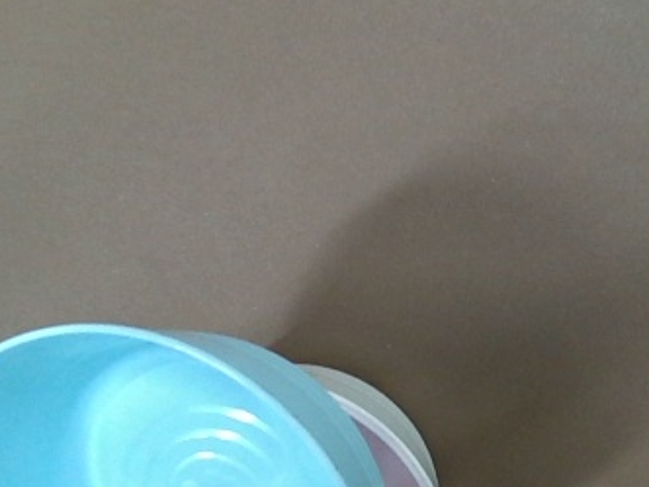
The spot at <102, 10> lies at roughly 0.272 m from the camera.
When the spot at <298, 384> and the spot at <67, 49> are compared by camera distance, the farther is the spot at <67, 49>.
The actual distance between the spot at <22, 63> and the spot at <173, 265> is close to 0.084 m.
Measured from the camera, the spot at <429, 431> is 0.261 m away.
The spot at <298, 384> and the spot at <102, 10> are 0.166 m apart.
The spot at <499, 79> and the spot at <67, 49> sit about 0.146 m from each other.
